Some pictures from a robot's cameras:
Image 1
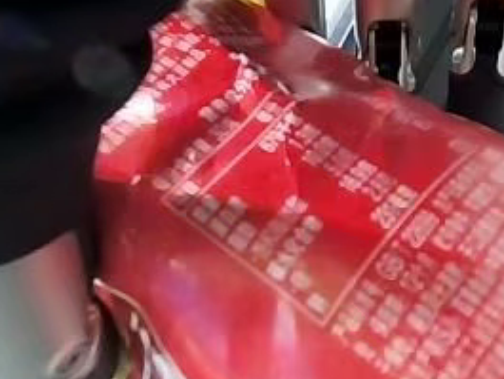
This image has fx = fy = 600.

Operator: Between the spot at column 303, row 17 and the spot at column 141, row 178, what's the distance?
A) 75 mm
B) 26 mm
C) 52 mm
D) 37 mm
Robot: C)
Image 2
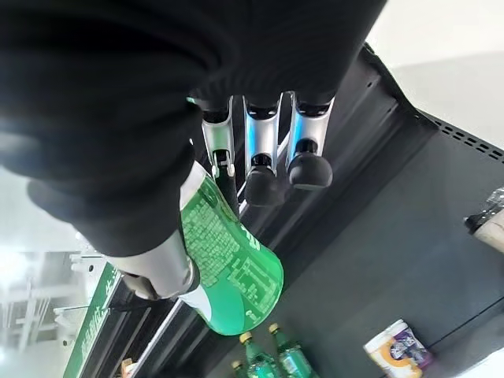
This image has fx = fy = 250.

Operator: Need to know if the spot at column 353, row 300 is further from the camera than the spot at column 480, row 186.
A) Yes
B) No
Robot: A)
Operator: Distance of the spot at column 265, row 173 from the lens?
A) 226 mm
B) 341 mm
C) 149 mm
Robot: C)
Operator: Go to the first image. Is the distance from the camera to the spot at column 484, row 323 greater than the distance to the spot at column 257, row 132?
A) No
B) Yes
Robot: A)
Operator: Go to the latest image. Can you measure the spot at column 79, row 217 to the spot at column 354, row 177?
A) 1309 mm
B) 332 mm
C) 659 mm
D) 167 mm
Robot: C)
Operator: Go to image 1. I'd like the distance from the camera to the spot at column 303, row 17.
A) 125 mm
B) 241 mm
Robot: A)
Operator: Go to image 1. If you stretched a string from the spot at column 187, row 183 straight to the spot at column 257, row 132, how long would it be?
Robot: 13 mm.
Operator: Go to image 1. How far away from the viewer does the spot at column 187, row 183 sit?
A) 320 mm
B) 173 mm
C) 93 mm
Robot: C)
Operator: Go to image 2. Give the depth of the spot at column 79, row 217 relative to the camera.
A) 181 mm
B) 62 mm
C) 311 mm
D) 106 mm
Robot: B)
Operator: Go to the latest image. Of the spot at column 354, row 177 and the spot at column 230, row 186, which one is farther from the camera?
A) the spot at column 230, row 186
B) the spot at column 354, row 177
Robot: B)
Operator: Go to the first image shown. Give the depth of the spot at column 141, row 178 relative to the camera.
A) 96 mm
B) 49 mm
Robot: A)
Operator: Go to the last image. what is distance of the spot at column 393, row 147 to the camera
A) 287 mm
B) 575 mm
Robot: B)
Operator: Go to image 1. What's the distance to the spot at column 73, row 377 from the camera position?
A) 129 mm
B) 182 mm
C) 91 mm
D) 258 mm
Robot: C)
